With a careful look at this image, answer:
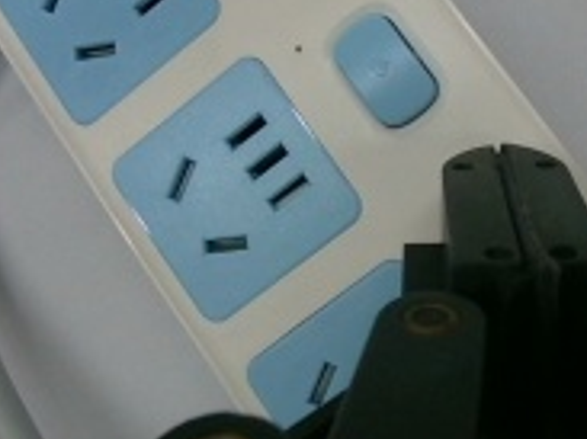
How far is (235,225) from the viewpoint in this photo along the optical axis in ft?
0.40

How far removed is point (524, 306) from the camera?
7.3cm

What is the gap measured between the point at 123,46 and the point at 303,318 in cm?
5.7

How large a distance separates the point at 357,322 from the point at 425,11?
52 mm

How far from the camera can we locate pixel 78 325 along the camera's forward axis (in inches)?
6.63

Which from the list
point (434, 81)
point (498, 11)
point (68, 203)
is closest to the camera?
point (434, 81)

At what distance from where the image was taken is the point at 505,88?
0.344 feet

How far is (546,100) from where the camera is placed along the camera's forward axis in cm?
12.8

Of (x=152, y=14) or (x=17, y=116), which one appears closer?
(x=152, y=14)

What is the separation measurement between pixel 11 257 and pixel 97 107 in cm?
5.9

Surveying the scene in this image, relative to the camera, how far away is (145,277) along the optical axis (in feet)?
0.53

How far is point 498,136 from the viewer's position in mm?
106

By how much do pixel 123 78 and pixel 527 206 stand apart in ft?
0.26

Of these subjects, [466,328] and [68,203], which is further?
[68,203]

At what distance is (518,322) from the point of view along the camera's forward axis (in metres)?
0.07

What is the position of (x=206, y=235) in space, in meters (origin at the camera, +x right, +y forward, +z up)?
(-0.014, 0.124, -0.002)

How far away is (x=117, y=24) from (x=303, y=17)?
0.03 m

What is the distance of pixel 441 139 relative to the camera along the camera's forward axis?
0.357 ft

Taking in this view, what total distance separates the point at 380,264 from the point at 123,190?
0.155 ft

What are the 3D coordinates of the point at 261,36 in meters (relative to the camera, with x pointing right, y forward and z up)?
(-0.005, 0.118, 0.031)

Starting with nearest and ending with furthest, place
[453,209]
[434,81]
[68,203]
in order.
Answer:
[453,209], [434,81], [68,203]

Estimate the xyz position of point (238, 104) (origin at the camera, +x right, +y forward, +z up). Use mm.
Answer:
(-9, 121, 20)

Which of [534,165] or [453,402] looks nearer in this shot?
[453,402]
